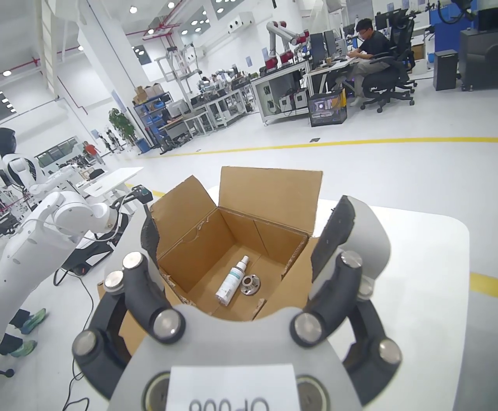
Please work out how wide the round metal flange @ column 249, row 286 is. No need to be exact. 0.05 m.
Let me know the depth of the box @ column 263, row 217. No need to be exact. 0.44 m.
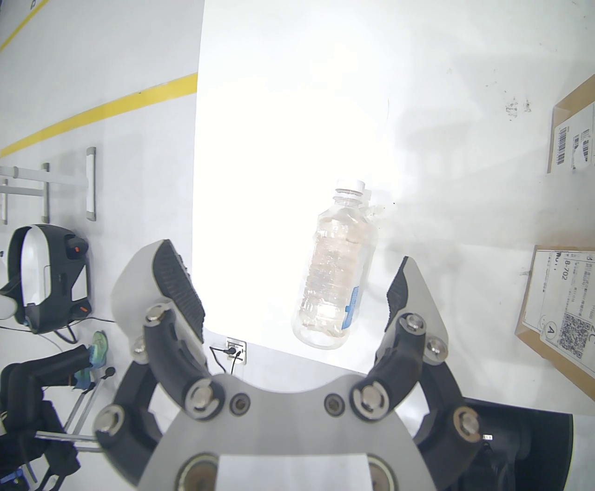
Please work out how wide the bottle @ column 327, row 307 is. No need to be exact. 0.07 m.
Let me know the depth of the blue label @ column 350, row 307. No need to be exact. 0.24 m.
